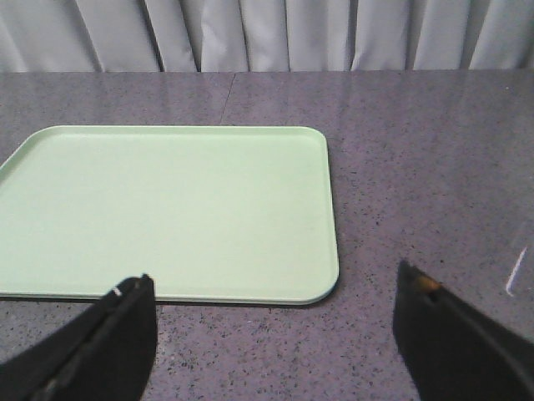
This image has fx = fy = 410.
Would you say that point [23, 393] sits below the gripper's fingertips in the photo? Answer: Yes.
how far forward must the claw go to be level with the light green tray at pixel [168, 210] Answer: That'd be 28.7 cm.
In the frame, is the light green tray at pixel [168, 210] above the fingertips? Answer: Yes.
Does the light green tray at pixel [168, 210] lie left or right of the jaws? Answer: I'd say left.
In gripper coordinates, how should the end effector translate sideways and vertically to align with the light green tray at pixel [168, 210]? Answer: The gripper should go 10.3 cm left and 9.4 cm down.
